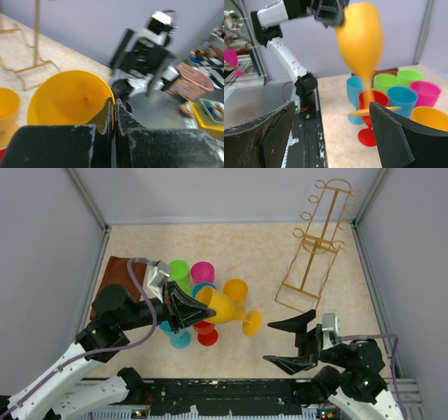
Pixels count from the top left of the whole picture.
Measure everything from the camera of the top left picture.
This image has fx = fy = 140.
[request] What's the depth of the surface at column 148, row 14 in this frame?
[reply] ~65.9 cm
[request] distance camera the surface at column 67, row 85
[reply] ~16.7 cm
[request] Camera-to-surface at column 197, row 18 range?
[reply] ~63.5 cm
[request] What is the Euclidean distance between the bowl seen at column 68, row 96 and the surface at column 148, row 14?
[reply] ~64.2 cm
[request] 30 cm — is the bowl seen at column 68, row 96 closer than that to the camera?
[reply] yes
